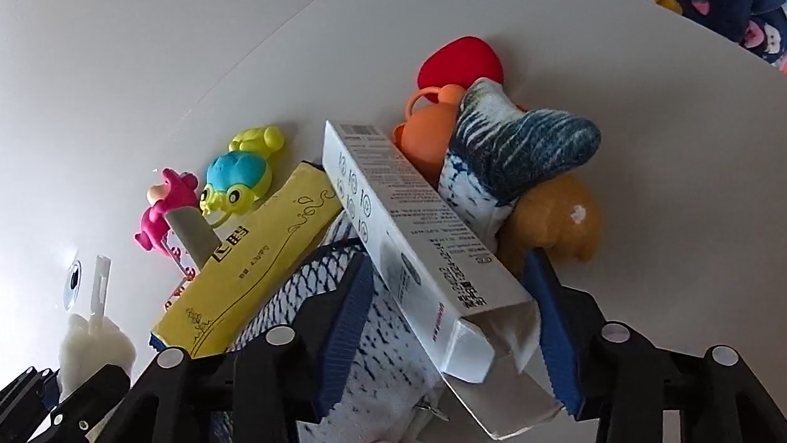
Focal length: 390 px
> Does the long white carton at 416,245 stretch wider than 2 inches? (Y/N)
N
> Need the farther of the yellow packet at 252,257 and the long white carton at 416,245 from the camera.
The yellow packet
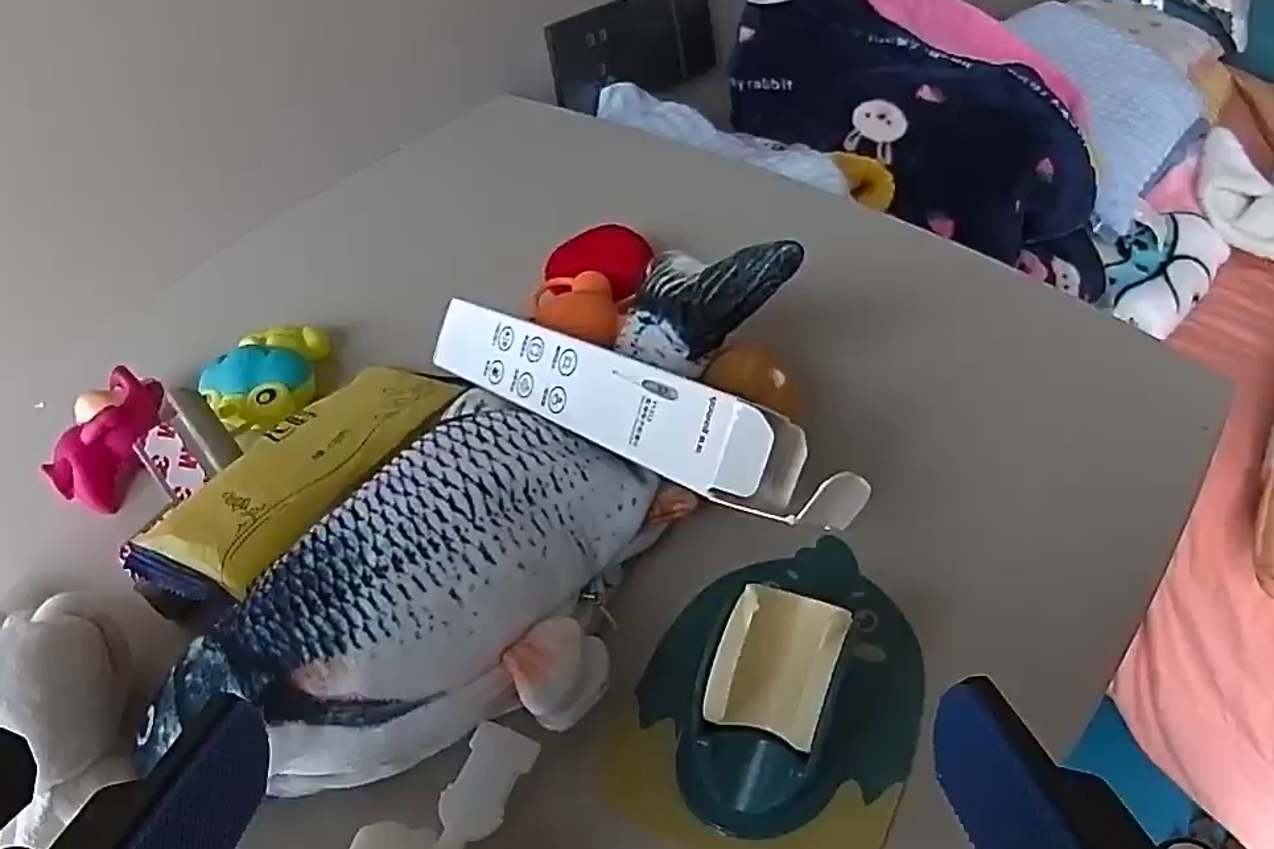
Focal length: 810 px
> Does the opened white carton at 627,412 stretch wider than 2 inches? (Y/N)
N
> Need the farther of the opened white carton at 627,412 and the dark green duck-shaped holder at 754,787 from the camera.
The opened white carton
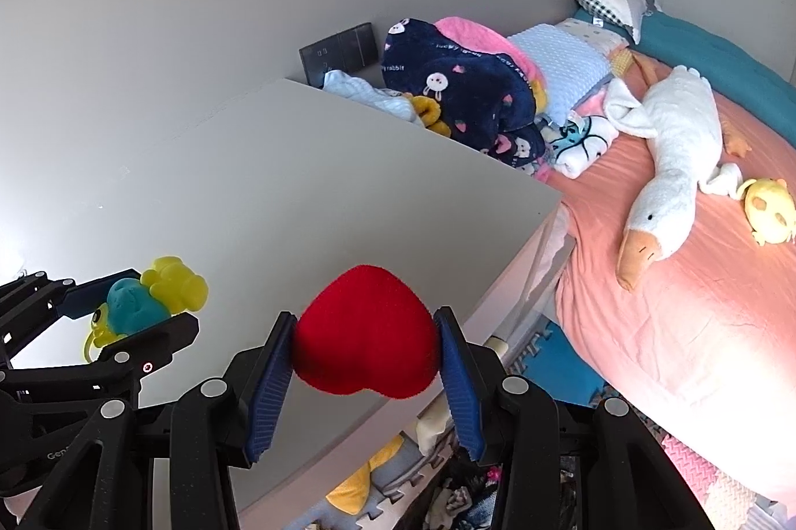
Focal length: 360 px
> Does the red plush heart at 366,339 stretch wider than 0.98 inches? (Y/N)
Y
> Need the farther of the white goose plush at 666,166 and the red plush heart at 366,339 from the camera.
The white goose plush
